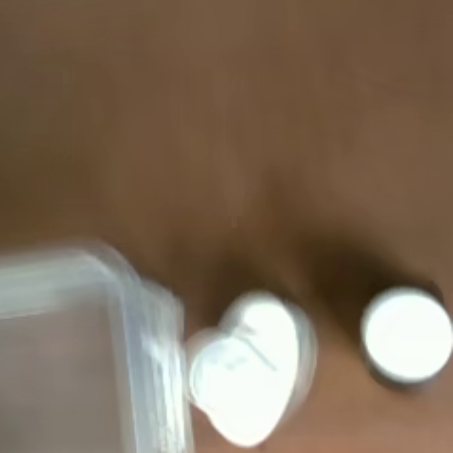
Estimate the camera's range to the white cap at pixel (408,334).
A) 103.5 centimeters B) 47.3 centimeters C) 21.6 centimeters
C) 21.6 centimeters
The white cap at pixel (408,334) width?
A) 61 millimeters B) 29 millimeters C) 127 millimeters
B) 29 millimeters
